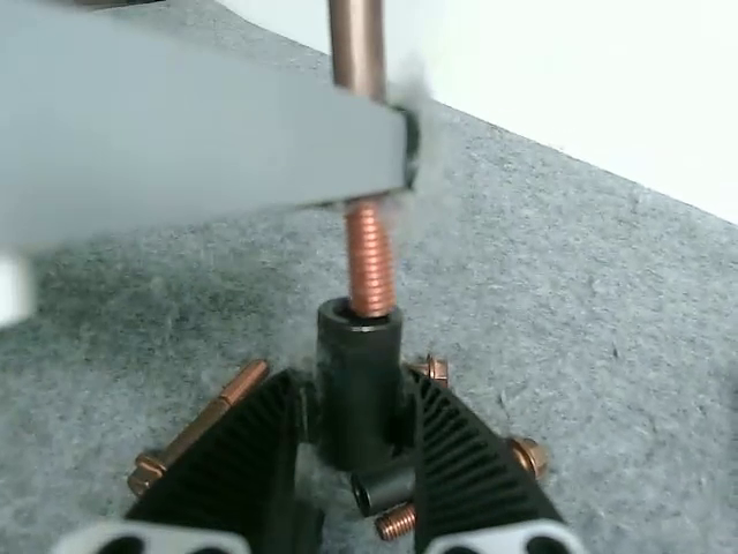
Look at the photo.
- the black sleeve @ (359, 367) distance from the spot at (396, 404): 0.6 inches
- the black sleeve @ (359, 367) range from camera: 4.4 inches
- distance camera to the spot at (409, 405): 4.6 inches
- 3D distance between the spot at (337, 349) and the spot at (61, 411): 6.4 inches
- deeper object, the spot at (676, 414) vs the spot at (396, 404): The spot at (676, 414)
